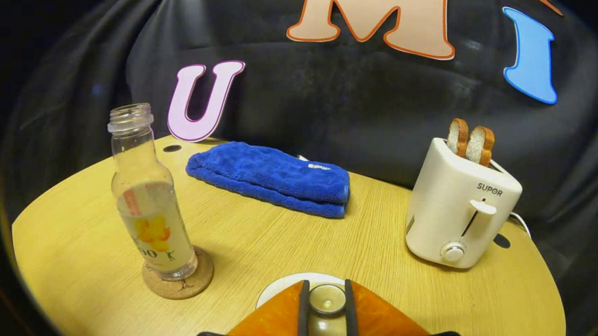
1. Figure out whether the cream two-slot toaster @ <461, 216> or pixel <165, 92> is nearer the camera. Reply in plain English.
Comparing pixel <165, 92> and the cream two-slot toaster @ <461, 216>, the smaller distance from the camera belongs to the cream two-slot toaster @ <461, 216>.
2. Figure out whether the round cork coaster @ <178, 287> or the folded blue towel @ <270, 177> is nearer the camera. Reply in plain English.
Comparing the folded blue towel @ <270, 177> and the round cork coaster @ <178, 287>, the smaller distance from the camera belongs to the round cork coaster.
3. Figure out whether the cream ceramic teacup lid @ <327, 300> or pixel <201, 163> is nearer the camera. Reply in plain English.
Comparing pixel <201, 163> and the cream ceramic teacup lid @ <327, 300>, the smaller distance from the camera belongs to the cream ceramic teacup lid @ <327, 300>.
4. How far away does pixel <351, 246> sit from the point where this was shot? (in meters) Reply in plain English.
Pixel <351, 246> lies at roughly 0.287 m from the camera.
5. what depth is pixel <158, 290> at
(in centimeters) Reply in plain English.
The camera sees pixel <158, 290> at a depth of 16.9 cm.
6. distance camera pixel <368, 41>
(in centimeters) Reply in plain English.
Seen from the camera, pixel <368, 41> lies at a depth of 39.6 cm.
